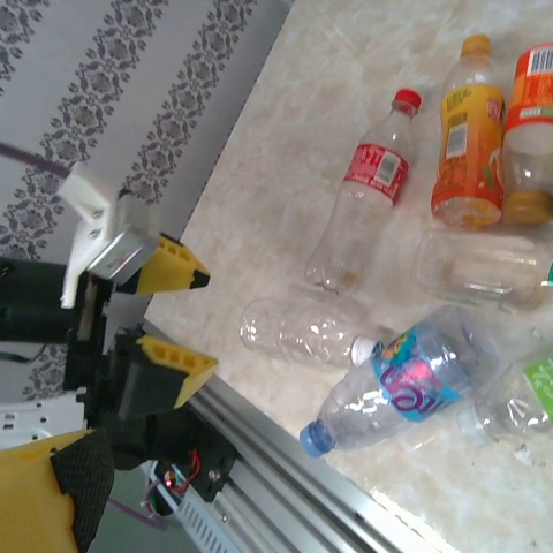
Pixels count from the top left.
A vertical line starts at the photo's centre and slides sideways. To cross the colourful label at [406, 386] before reaching a side edge, which way should it slide, right or left?
right
To line up the gripper with the colourful label at [406, 386], which way, right or left, should the colourful label at [406, 386] be moved in the camera's view?
left
